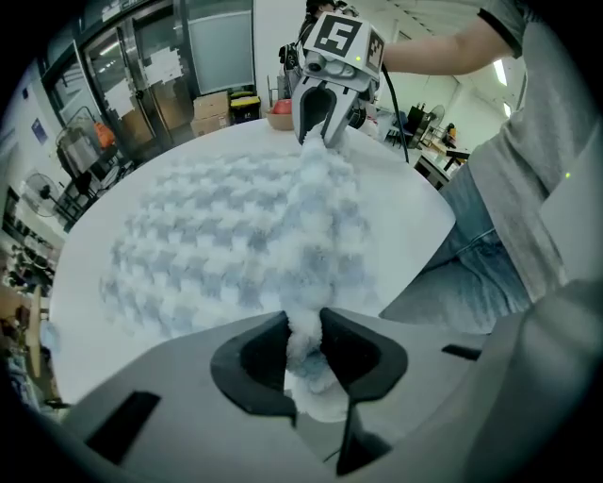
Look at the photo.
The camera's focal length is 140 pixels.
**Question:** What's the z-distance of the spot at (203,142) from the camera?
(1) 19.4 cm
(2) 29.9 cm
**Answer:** 2

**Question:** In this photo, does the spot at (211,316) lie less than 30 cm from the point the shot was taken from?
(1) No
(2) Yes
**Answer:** 2

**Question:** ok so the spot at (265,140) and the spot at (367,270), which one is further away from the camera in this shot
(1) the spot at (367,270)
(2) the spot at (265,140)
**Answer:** 2

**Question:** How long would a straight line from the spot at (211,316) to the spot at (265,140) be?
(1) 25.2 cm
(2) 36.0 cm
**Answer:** 2

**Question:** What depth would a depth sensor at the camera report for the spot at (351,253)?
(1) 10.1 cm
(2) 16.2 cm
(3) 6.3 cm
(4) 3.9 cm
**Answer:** 2

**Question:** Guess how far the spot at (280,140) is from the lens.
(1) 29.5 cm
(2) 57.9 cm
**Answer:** 1

